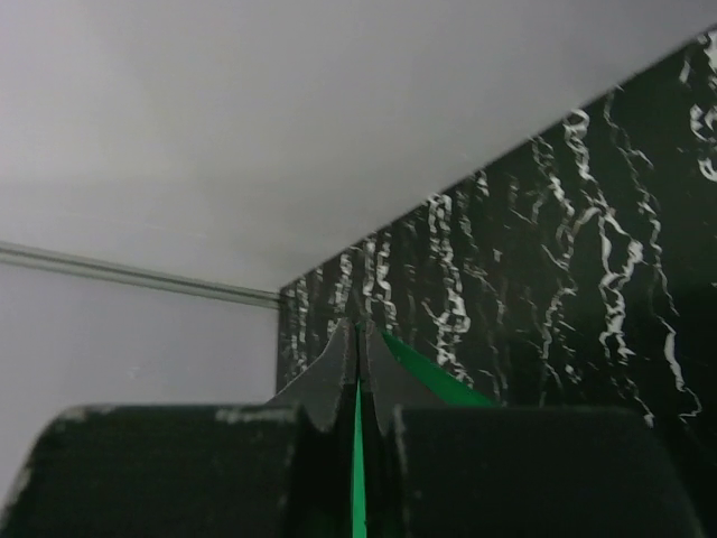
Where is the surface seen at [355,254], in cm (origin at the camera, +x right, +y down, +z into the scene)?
(-1.3, -3.4, 80.0)

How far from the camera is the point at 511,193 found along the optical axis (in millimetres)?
547

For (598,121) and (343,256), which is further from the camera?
(343,256)

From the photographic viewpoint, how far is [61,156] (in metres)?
0.538

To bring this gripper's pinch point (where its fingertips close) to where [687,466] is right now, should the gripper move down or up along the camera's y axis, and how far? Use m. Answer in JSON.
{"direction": "down", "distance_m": 0.136}

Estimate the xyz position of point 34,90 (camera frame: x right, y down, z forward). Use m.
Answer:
(-0.333, -0.186, 0.439)

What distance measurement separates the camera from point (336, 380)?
93mm

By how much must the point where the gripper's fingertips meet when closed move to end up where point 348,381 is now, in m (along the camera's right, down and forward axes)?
(-0.001, 0.004, -0.056)

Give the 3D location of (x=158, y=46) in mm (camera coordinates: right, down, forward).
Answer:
(-188, -209, 398)

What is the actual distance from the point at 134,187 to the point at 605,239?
23.41 inches

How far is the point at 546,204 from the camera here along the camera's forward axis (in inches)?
19.83

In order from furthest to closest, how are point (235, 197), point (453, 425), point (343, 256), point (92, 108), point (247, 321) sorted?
point (247, 321), point (343, 256), point (235, 197), point (92, 108), point (453, 425)

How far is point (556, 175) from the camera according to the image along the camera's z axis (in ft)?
1.642

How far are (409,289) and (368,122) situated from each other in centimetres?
26.0

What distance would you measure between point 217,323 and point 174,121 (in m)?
0.560

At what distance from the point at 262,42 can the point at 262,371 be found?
74.4 cm

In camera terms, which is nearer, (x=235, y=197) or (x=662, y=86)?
(x=662, y=86)

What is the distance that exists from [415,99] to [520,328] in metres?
0.282

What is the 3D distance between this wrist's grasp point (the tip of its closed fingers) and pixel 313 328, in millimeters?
730

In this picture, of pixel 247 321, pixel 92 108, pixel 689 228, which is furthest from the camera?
pixel 247 321

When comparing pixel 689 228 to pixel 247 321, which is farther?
pixel 247 321

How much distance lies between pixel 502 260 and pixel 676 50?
26.8 cm

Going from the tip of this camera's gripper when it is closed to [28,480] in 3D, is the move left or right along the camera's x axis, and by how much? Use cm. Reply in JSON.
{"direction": "left", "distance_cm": 2.2}

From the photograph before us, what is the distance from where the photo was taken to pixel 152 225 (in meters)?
0.717

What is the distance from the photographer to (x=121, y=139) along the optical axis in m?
0.514

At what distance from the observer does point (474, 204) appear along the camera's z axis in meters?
0.592

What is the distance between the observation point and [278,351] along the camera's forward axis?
970 mm
